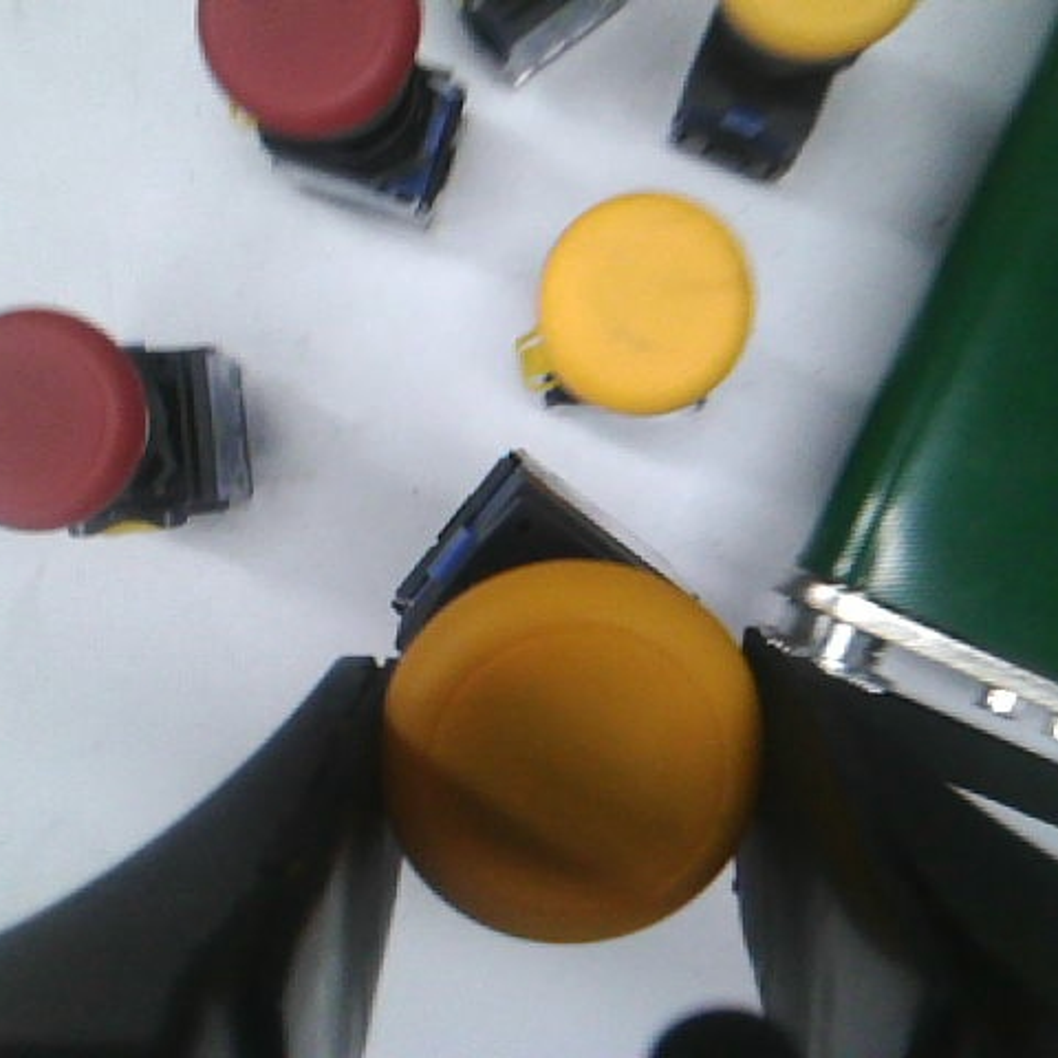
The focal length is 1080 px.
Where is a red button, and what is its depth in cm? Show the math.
Position in the image: (38, 406)
Endpoints: (35, 309), (35, 527)
Apparent size = 527 - 309 = 218 px
Real size ≈ 3.7 cm
Distance from the camera = focal length * real size / apparent size = 1080 * 3.7 / 218 = 18.3 cm
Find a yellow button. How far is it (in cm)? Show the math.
Position in the image: (571, 748)
Endpoints: (573, 560), (573, 940)
Apparent size = 940 - 560 = 380 px
Real size ≈ 3.6 cm
Distance from the camera = focal length * real size / apparent size = 1080 * 3.6 / 380 = 10.2 cm
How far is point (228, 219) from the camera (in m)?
0.26
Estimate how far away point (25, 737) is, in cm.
25.9
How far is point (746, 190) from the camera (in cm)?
25.7
